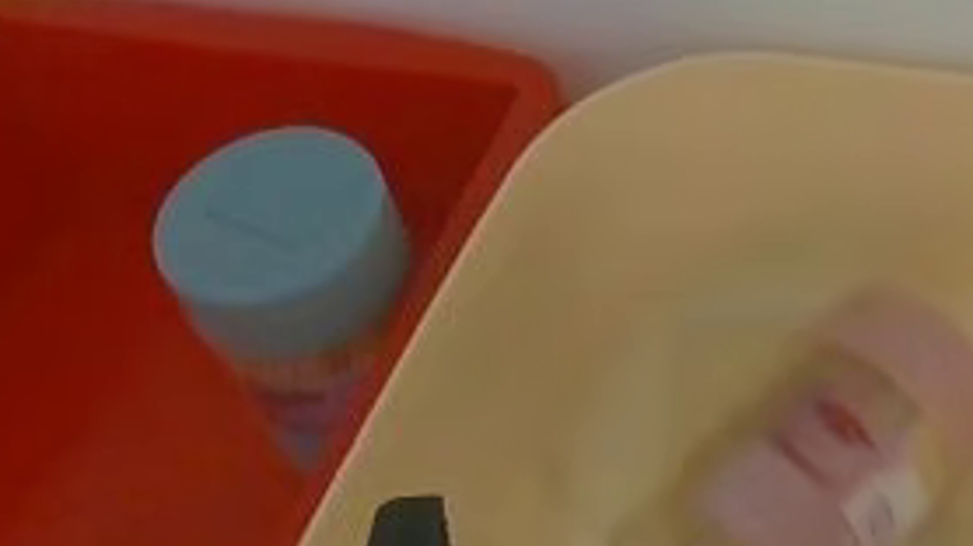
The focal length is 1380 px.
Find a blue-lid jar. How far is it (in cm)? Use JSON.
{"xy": [281, 246], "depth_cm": 27.9}
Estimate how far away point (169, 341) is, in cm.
36.9
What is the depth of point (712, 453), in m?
0.30
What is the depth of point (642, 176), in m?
0.32
